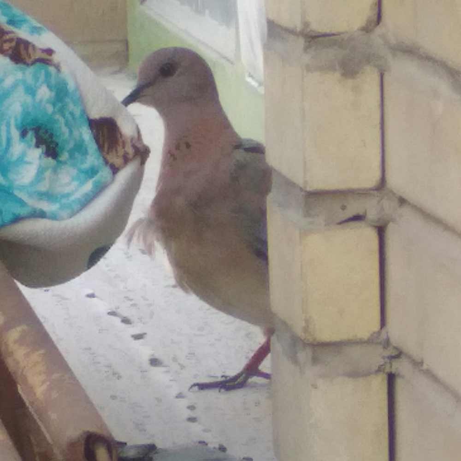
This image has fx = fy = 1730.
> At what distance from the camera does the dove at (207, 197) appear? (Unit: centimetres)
85.5 centimetres.
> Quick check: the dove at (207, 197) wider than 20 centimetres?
No.
